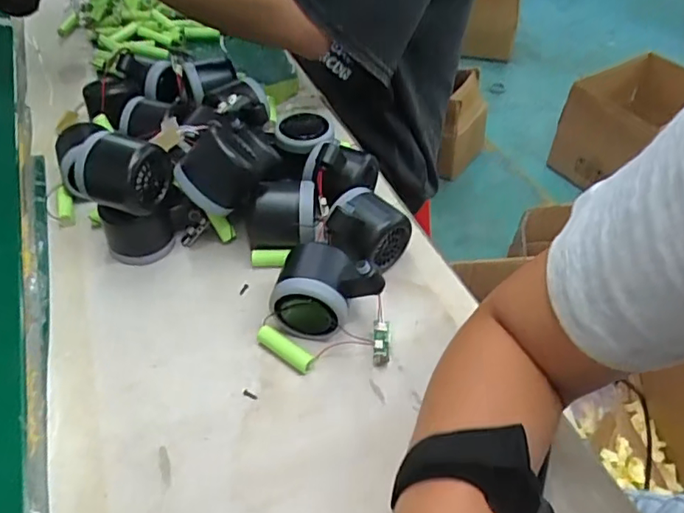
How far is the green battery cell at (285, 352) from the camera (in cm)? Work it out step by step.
Edge pixels: (258, 330), (310, 367)
Real size ≈ 4.8 cm
Apparent size = sqrt((310 - 258)^2 + (367 - 330)^2) = 64 px
Focal length ≈ 570 px
Depth = focal length * real size / apparent size = 570 * 4.8 / 64 = 42.8 cm
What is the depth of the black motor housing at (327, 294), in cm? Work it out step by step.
Edge pixels: (290, 252), (381, 292)
Real size ≈ 7.7 cm
Apparent size = sqrt((381 - 290)^2 + (292 - 252)^2) = 99 px
Depth = focal length * real size / apparent size = 570 * 7.7 / 99 = 44.3 cm
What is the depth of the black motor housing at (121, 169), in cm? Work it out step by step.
Edge pixels: (55, 146), (170, 185)
Real size ≈ 9.6 cm
Apparent size = sqrt((170 - 55)^2 + (185 - 146)^2) = 121 px
Depth = focal length * real size / apparent size = 570 * 9.6 / 121 = 45.2 cm
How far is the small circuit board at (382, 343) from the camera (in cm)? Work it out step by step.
Edge pixels: (381, 320), (381, 366)
Real size ≈ 3.4 cm
Apparent size = 366 - 320 = 46 px
Depth = focal length * real size / apparent size = 570 * 3.4 / 46 = 42.1 cm
